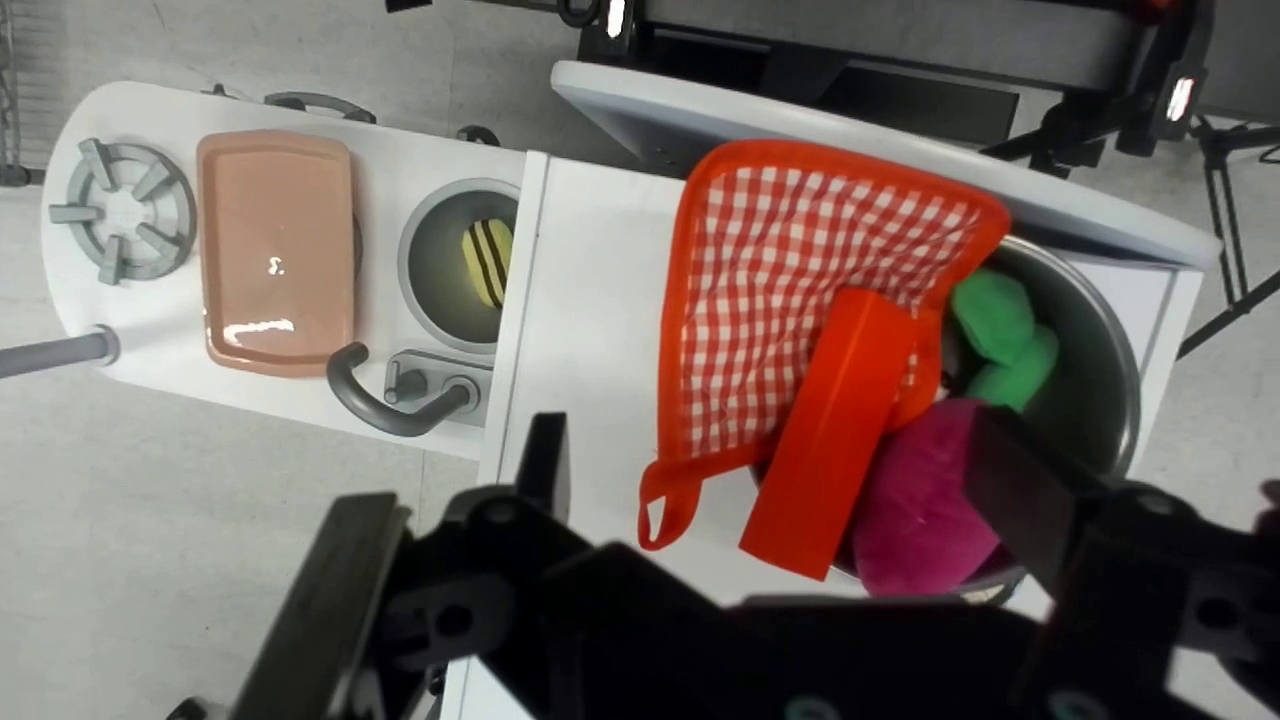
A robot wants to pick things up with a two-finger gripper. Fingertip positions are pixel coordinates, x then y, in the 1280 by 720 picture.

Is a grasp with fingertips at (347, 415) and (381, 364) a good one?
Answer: Yes

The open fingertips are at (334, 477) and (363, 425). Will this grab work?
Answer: No

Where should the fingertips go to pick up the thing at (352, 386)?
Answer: [[369, 432], [388, 364]]

